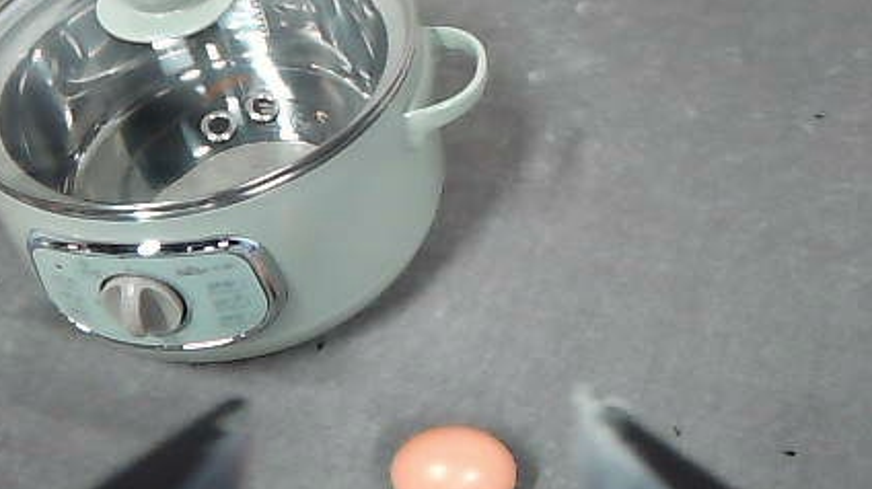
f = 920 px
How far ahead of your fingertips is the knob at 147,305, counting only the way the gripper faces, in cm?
Around 28.3 cm.

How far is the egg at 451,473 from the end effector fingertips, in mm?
Around 305 mm.

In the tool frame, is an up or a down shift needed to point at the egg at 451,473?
Down.

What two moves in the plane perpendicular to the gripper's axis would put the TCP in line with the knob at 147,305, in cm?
13.0 cm left, 11.0 cm down.

